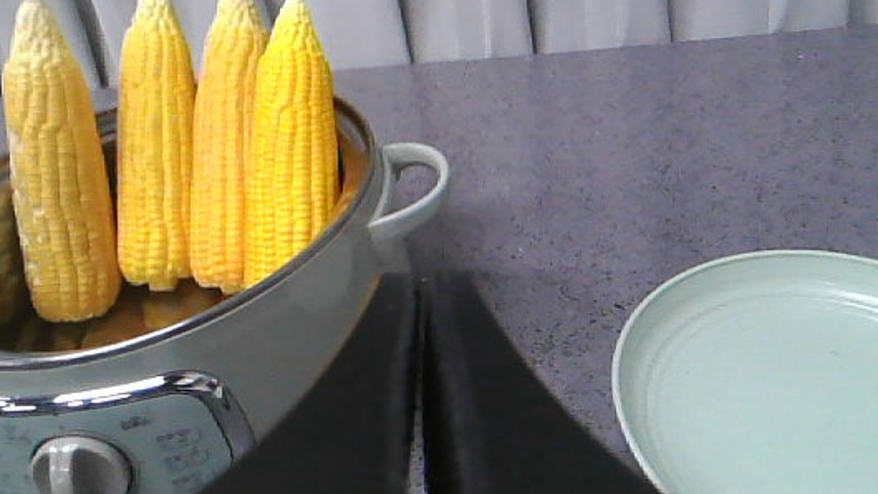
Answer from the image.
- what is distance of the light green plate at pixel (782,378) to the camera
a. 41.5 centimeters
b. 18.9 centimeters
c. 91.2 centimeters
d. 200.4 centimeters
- a
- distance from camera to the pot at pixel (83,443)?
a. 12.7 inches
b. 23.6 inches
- a
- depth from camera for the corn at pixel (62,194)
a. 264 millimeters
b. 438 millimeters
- b
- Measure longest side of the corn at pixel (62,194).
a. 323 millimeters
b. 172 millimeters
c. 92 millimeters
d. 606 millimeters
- b
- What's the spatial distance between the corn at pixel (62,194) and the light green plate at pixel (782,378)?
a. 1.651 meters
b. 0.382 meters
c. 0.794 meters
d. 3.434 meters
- b
